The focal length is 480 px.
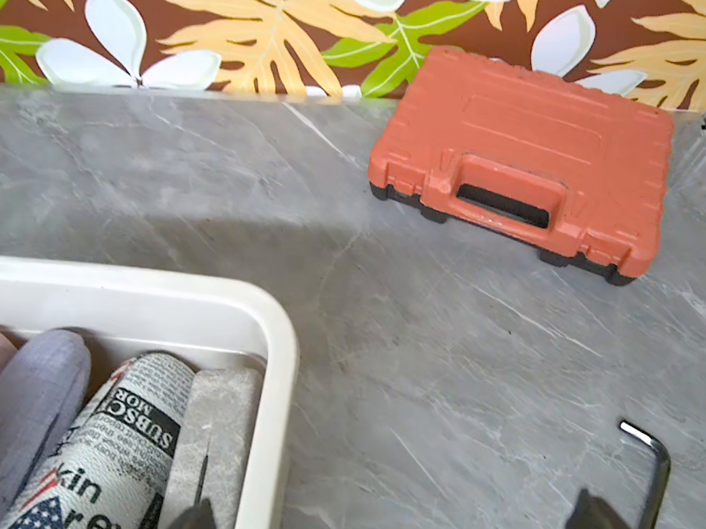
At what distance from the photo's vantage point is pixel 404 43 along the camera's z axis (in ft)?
1.79

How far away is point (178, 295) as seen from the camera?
0.27 m

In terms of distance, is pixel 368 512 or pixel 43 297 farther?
pixel 368 512

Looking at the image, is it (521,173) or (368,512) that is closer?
(368,512)

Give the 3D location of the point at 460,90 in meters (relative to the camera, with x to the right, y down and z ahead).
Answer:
(0.114, -0.170, 0.497)

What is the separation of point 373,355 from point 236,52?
0.38m

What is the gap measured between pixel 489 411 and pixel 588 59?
40.0 centimetres

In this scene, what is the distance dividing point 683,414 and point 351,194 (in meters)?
0.35

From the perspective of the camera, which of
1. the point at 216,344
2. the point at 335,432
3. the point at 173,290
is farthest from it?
the point at 335,432

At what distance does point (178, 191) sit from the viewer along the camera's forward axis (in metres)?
0.51

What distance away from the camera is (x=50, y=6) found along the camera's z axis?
0.55 meters

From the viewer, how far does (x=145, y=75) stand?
0.61 meters

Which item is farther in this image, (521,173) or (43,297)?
(521,173)

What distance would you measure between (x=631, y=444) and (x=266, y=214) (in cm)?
37.6

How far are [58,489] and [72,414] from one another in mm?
50

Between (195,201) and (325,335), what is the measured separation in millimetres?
199

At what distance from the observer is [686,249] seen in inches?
18.04

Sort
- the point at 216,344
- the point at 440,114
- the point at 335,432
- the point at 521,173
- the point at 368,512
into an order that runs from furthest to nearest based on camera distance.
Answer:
the point at 440,114 → the point at 521,173 → the point at 335,432 → the point at 368,512 → the point at 216,344

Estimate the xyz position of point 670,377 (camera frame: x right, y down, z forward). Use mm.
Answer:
(269, 89, 394)

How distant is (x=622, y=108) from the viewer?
477mm

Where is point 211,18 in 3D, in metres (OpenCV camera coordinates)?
(-0.155, -0.255, 0.543)

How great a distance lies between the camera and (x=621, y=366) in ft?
1.31

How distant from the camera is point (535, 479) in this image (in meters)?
0.36
